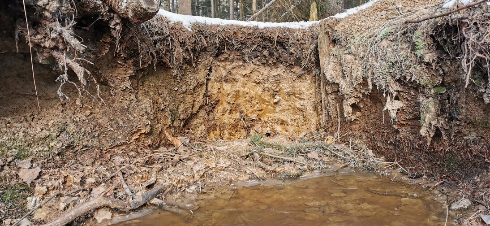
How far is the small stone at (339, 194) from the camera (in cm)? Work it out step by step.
Edge pixels: (330, 195), (346, 194)
Actual span ≈ 21.7 cm
Span in the image = sqrt((346 - 330)^2 + (195 - 194)^2) = 16 px
Focal length ≈ 250 px
Depth = focal length * actual span / span in the image = 250 * 21.7 / 16 = 339.1 cm
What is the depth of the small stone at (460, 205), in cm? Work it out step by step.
Edge pixels: (450, 209), (469, 199)
Actual span ≈ 25.4 cm
Span in the image = sqrt((469 - 450)^2 + (209 - 199)^2) = 21 px
Depth = focal length * actual span / span in the image = 250 * 25.4 / 21 = 302.4 cm
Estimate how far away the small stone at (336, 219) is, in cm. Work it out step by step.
Edge pixels: (327, 219), (345, 219)
Actual span ≈ 20.0 cm
Span in the image = 345 - 327 = 18 px
Depth = focal length * actual span / span in the image = 250 * 20.0 / 18 = 277.8 cm
